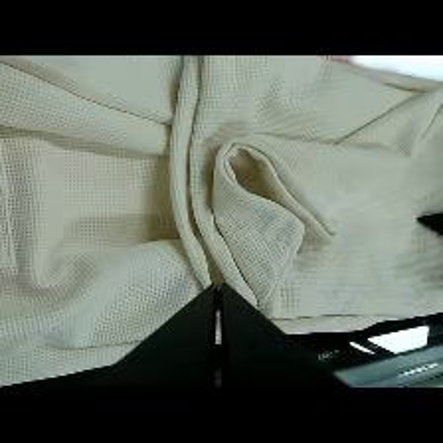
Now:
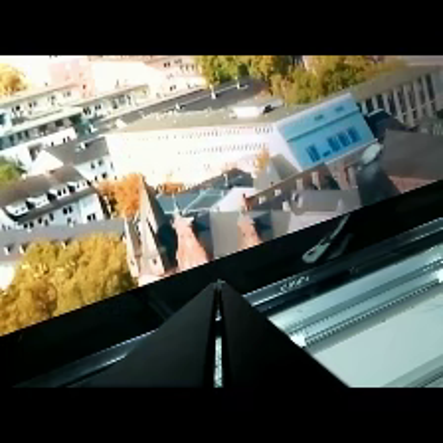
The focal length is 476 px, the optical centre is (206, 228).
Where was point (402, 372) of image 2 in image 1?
out of view
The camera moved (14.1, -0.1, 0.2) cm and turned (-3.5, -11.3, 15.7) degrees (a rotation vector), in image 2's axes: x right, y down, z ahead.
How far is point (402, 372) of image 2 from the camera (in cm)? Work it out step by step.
Match in image 1: out of view, so can't triangulate
Depth by eye ≈ 44.0 cm
